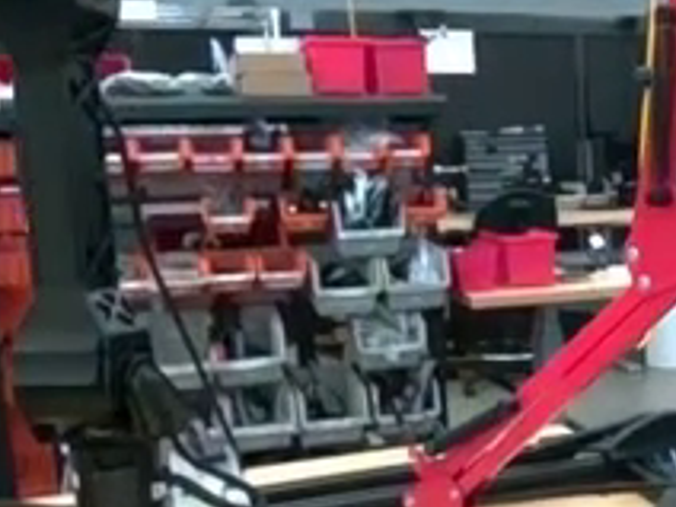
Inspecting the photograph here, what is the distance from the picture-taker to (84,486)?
711 mm

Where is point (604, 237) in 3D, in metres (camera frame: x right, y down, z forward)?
(0.813, -0.055, 3.116)

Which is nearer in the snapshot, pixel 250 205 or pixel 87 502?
pixel 87 502

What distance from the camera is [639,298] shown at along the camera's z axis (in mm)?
446

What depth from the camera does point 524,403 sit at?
1.666ft

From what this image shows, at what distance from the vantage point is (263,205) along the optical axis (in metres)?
2.159

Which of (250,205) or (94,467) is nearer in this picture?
(94,467)

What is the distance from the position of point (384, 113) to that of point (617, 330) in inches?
69.21

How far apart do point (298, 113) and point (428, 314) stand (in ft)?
1.569

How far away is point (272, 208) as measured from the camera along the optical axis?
2167mm

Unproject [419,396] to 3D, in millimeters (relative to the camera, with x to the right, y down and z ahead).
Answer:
(175, 304, 2208)

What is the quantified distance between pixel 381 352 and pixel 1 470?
2.935 ft

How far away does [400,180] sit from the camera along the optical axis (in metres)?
2.156

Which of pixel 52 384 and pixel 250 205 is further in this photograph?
pixel 250 205

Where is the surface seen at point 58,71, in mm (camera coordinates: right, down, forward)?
(-161, -108, 701)

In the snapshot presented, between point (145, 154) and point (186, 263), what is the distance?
8.49 inches

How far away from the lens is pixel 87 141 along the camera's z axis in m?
0.707

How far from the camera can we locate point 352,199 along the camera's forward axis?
213.4 cm

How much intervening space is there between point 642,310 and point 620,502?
29.5 centimetres

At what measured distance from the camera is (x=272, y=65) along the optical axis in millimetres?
2175

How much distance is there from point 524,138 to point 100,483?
3.062m
